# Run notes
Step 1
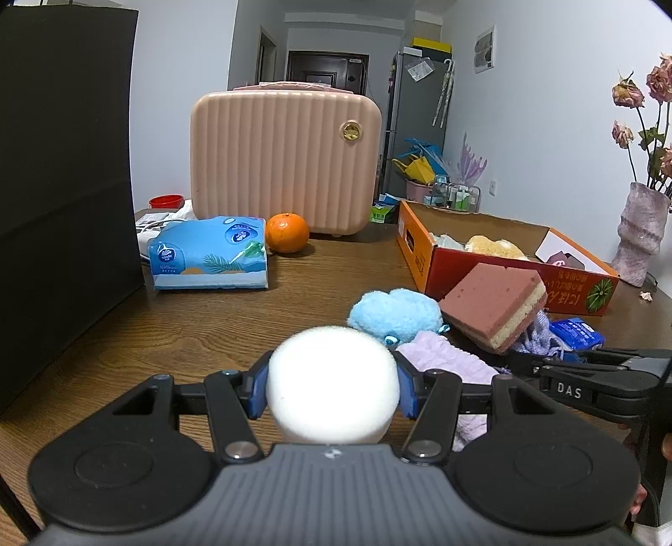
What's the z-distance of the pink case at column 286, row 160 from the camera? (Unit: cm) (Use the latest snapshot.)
44.6 centimeters
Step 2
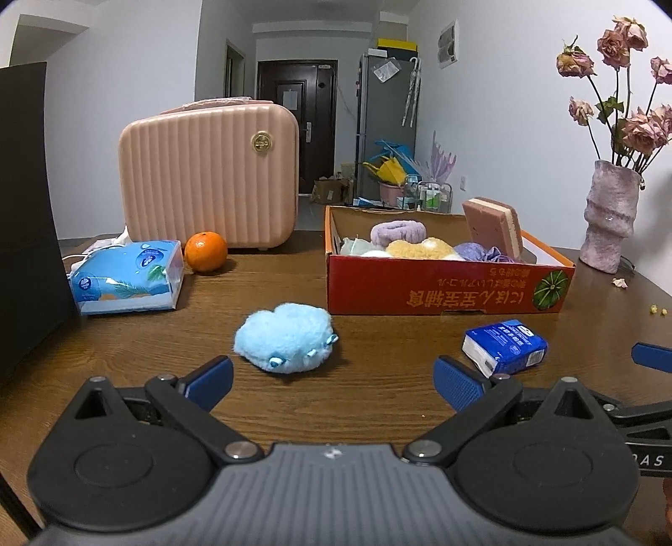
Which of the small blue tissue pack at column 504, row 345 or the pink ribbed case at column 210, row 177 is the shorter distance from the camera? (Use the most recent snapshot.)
The small blue tissue pack
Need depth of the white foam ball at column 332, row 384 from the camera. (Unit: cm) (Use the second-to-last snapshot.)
10.7 centimeters
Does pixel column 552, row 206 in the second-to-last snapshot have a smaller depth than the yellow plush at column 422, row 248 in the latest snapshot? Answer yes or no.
No
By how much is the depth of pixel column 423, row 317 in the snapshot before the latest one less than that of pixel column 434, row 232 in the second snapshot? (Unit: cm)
27.0 centimeters
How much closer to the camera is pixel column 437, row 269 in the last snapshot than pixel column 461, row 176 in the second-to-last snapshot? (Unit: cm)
195.3 centimeters
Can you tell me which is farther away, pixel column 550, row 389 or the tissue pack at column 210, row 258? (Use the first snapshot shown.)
The tissue pack at column 210, row 258
